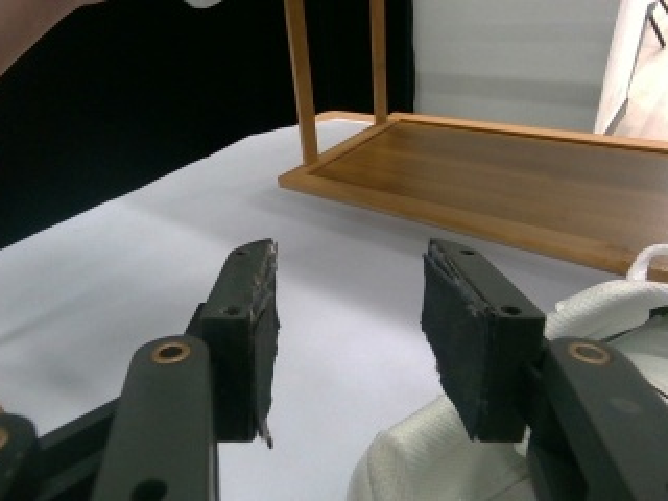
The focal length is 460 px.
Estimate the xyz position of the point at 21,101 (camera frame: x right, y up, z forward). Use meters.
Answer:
(-0.742, 0.356, 1.037)

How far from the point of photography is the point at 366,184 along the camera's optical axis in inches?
17.30

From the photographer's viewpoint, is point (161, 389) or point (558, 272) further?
point (558, 272)

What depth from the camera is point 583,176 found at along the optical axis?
1.348 ft

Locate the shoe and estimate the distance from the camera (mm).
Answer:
(662, 345), 164 mm

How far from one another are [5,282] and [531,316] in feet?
1.409

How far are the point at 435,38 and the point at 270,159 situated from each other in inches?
63.10

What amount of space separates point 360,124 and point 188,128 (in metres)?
0.949

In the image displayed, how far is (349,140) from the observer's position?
531 millimetres

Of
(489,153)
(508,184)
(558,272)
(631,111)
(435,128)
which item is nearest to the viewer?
(558,272)

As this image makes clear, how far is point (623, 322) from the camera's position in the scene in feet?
0.459

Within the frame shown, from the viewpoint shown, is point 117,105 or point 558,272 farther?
point 117,105

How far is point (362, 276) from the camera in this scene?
1.080ft

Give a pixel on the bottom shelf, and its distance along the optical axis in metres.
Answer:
[537,182], 0.410 metres

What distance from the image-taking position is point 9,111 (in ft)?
3.364

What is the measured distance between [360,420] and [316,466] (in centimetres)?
3.2

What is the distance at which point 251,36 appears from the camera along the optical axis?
146.4 centimetres

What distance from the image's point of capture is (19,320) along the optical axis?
1.066 feet

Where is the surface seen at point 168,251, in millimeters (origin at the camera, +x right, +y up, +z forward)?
(-143, -1, 383)
